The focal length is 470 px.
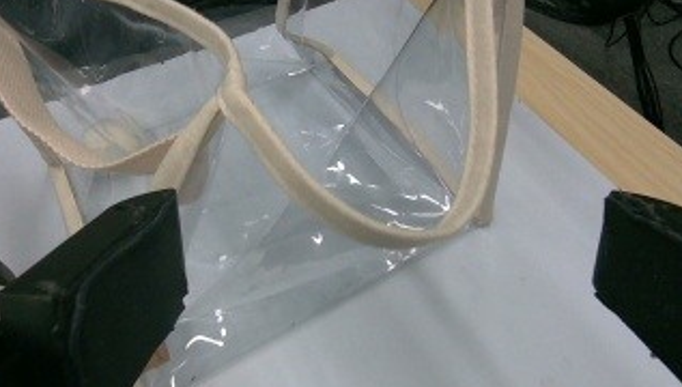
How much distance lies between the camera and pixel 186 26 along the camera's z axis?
0.172m

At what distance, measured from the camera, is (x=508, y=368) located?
0.267 m

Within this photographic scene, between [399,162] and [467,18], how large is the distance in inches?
7.56

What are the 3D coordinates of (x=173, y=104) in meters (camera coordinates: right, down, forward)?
(-0.139, -0.074, 0.387)

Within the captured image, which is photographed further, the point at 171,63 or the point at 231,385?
the point at 171,63

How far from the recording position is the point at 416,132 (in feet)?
1.198

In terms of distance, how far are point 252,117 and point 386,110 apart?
0.844ft

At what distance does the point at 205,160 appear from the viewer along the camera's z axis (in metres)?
0.162

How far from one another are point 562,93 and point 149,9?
0.363 metres

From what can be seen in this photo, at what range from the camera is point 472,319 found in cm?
28.4

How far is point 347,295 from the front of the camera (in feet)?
0.965

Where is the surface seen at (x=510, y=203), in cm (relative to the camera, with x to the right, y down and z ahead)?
(12.1, 0.7, 32.9)

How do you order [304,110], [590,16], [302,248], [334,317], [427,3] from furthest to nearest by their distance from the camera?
1. [590,16]
2. [427,3]
3. [304,110]
4. [302,248]
5. [334,317]

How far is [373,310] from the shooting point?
28.8 centimetres

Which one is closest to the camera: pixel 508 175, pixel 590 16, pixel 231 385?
pixel 231 385

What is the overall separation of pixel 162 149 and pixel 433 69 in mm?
285

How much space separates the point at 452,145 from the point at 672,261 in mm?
289

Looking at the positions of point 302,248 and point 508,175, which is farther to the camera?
point 508,175

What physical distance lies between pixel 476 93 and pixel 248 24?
33.1cm

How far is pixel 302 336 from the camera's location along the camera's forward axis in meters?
0.281

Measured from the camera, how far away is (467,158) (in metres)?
0.156

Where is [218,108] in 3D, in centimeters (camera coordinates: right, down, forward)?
(-3.8, -2.6, 14.4)

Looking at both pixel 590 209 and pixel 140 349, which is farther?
pixel 590 209
